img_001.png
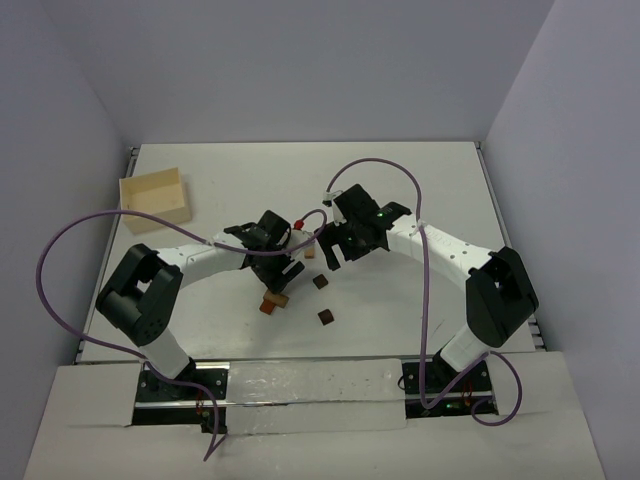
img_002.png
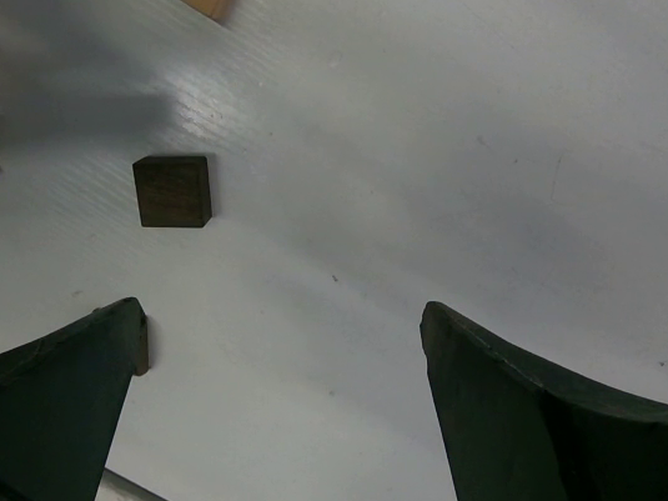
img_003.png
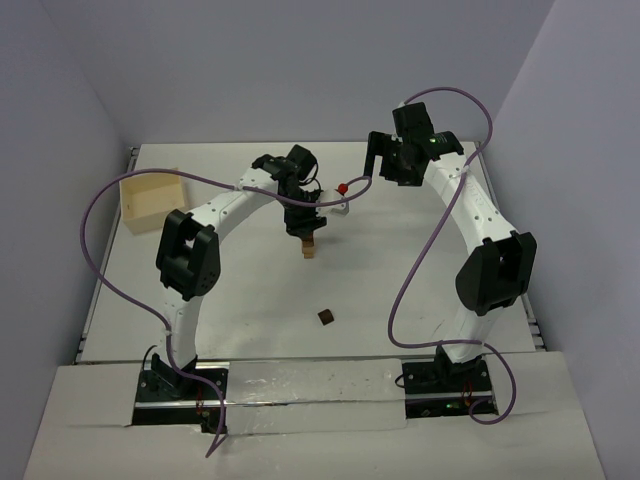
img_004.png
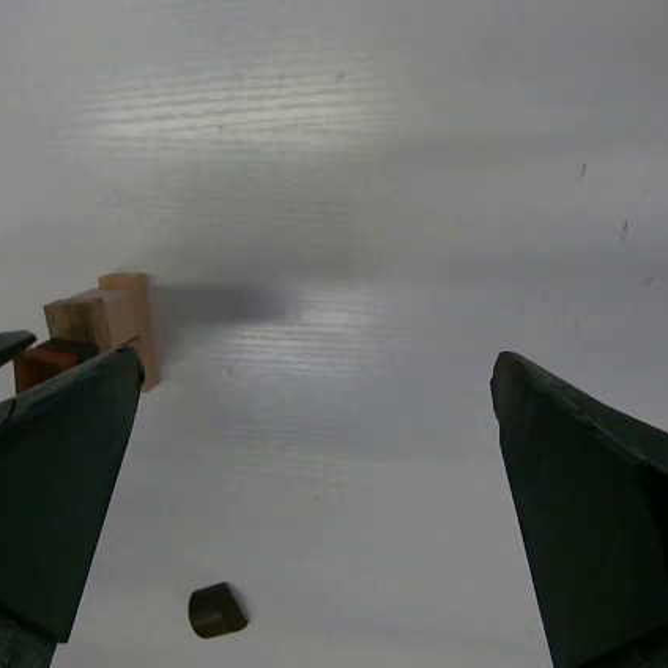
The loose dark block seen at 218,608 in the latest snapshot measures 1.4 inches across.
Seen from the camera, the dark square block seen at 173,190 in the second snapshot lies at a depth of 8.5 inches.
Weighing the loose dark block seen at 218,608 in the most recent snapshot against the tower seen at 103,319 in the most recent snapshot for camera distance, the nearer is the tower.
